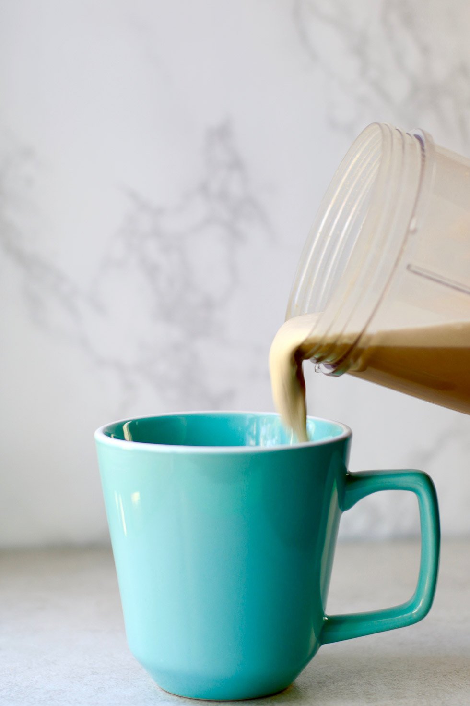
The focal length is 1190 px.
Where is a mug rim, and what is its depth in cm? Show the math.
Location: (214, 450)
Edges: (94, 435), (351, 432)
Apparent size = sqrt((351 - 94)**2 + (435 - 432)**2) = 257 px
Actual size ~ 8.6 cm
Depth = focal length * actual size / apparent size = 1190 * 8.6 / 257 = 39.8 cm
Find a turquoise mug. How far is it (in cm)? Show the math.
Location: (239, 545)
Edges: (103, 491), (425, 613)
Apparent size = sqrt((425 - 103)**2 + (613 - 491)**2) = 344 px
Actual size ~ 11.7 cm
Depth = focal length * actual size / apparent size = 1190 * 11.7 / 344 = 40.5 cm
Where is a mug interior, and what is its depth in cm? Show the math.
Location: (217, 429)
Edges: (103, 429), (346, 429)
Apparent size = 346 - 103 = 243 px
Actual size ~ 9.7 cm
Depth = focal length * actual size / apparent size = 1190 * 9.7 / 243 = 47.5 cm
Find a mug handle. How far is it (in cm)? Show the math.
Location: (427, 555)
Edges: (378, 632), (411, 471)
Apparent size = sqrt((411 - 378)**2 + (632 - 471)**2) = 164 px
Actual size ~ 5.9 cm
Depth = focal length * actual size / apparent size = 1190 * 5.9 / 164 = 42.8 cm
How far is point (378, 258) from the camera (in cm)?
40.9
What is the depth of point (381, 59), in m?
0.588
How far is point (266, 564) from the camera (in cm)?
40.1
